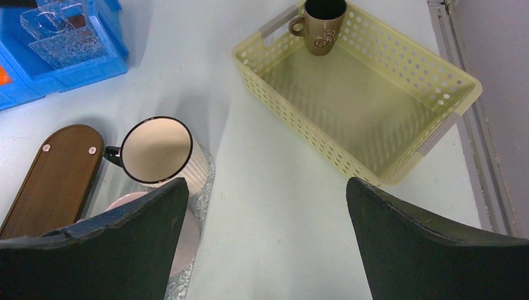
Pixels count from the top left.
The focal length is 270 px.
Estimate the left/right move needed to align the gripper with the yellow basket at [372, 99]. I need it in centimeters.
right by 17.6
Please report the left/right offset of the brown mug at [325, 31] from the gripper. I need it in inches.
right by 3.8
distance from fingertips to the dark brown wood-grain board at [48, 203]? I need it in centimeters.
38.9
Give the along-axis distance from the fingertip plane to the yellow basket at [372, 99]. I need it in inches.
10.5
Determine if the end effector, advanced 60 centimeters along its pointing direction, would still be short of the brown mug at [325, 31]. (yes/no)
no
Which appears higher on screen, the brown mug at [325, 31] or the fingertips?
the brown mug at [325, 31]
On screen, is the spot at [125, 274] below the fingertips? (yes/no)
yes
